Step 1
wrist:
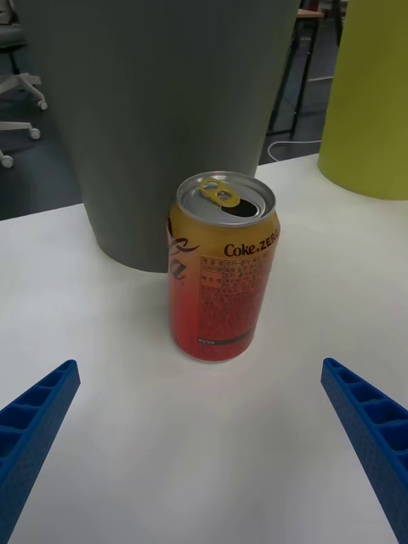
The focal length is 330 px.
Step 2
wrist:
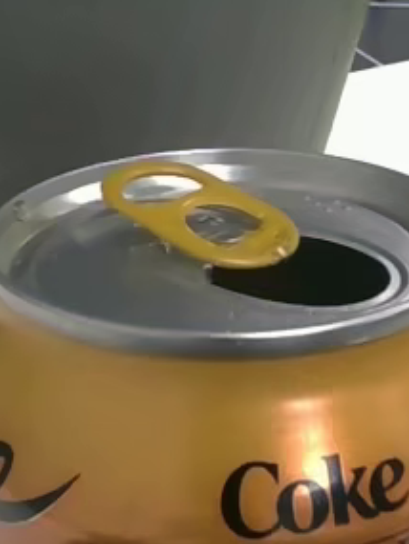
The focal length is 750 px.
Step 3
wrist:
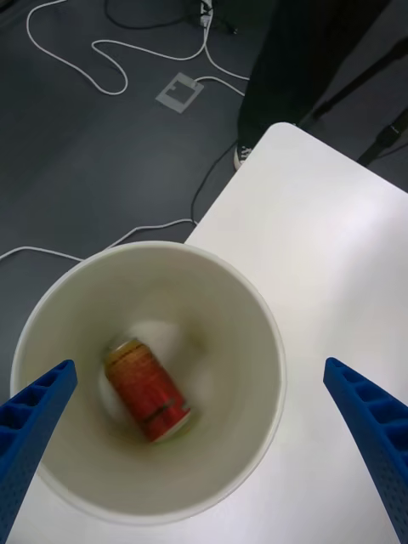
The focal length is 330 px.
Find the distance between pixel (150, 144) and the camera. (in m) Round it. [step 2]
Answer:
Its depth is about 0.14 metres.
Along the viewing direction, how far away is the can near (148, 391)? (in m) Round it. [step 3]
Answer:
The can near (148, 391) sits about 0.35 metres away.
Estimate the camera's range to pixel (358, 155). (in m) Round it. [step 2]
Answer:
I'd say 0.34 metres.
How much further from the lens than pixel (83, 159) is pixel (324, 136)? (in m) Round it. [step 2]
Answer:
Just about 0.05 metres.
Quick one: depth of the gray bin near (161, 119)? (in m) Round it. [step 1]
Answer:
About 0.21 metres.
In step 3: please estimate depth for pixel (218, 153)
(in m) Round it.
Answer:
I'd estimate 1.57 metres.
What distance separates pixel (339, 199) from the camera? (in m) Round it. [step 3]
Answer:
It's roughly 0.62 metres from the lens.
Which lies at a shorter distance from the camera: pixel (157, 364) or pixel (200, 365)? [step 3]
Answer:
Pixel (157, 364) is in front.
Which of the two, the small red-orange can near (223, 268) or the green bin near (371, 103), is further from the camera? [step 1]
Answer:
The green bin, I'd say.
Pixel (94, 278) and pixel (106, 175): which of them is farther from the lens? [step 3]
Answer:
That's pixel (106, 175).
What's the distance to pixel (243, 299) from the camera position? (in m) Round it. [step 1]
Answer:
Roughly 0.20 metres from the viewpoint.
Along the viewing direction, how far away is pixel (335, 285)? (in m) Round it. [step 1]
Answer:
The camera is 0.32 metres from pixel (335, 285).
